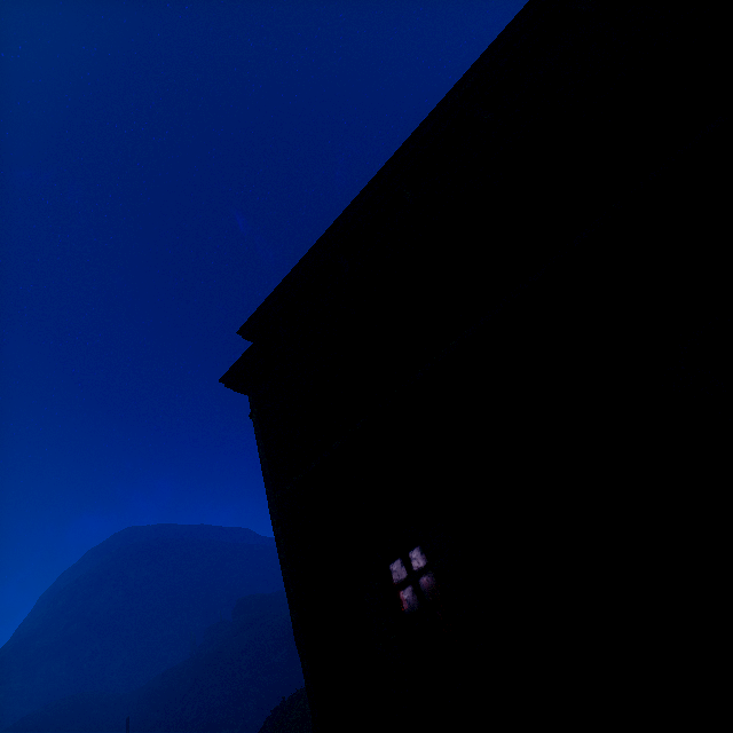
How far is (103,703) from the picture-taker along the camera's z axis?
57094 mm

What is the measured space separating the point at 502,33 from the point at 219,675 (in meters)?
68.6

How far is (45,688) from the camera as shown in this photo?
66812 mm

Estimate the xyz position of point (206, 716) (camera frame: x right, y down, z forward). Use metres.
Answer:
(-19.89, 43.56, 45.62)

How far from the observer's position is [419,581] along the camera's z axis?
25.0 ft

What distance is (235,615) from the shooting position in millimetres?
63031

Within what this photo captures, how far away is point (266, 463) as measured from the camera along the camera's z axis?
662 centimetres

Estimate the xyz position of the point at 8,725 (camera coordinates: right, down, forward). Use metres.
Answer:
(-59.05, 59.24, 60.47)

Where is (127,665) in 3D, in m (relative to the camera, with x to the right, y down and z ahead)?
(-45.81, 57.46, 70.31)

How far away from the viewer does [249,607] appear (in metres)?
62.6

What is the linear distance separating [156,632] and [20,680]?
2239 cm

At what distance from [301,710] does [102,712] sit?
6166cm

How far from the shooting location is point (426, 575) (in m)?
7.94

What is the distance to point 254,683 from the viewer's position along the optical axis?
4734 centimetres

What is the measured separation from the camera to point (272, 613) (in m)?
60.2

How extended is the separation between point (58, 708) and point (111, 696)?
6693 mm
